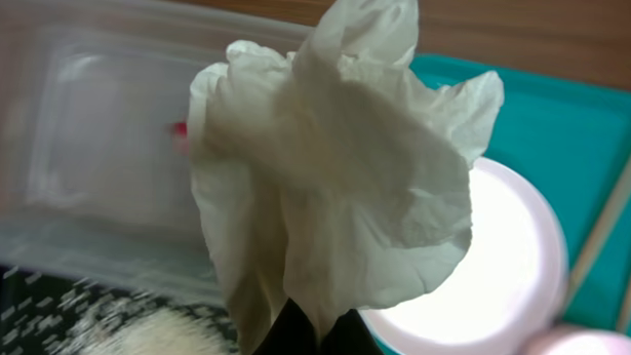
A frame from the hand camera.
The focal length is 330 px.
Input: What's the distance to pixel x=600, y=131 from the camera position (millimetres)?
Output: About 299 mm
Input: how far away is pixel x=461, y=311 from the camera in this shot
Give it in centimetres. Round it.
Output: About 30 cm
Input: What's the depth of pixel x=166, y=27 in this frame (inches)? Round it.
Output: About 12 in
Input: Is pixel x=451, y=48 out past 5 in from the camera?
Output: Yes
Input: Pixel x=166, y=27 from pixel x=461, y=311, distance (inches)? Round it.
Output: About 15 in
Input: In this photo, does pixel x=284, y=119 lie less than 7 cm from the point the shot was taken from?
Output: No
